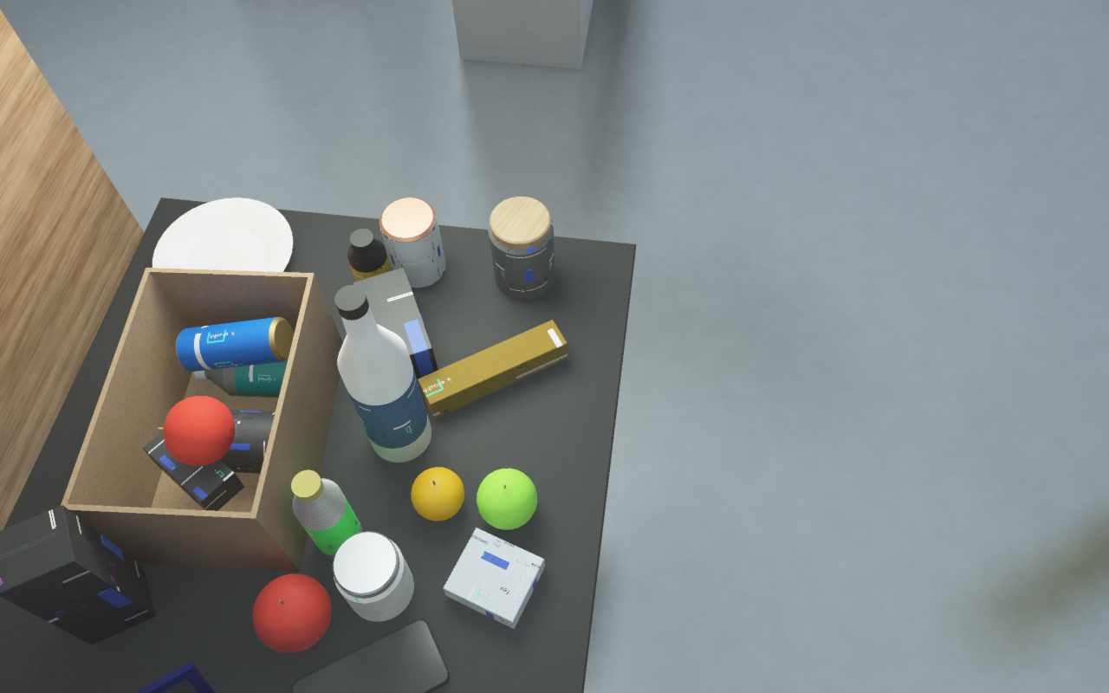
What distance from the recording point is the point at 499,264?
3.875 feet

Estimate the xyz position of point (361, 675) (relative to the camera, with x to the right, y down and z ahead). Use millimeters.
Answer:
(-207, 353, 977)

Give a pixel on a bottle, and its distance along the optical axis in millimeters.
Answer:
(381, 381), 953 millimeters

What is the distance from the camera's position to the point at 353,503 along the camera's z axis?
1.088 m

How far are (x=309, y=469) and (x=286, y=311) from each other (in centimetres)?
19.9

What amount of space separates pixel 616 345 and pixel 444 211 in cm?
112.3

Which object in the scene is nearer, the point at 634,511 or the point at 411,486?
the point at 411,486

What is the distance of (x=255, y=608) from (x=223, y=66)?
6.401 feet

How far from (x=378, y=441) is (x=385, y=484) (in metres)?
0.063

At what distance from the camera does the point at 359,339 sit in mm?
913

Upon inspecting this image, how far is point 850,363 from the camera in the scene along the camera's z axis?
1.968m

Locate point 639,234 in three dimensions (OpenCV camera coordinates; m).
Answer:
(0.203, -0.267, 2.164)

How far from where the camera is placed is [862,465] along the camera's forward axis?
184.3 centimetres

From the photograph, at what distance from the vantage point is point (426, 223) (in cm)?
116.9

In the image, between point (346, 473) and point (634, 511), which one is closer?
point (346, 473)

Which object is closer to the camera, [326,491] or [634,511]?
[326,491]

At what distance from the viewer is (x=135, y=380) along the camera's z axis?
40.95 inches

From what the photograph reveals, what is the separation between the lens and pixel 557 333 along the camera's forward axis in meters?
1.162
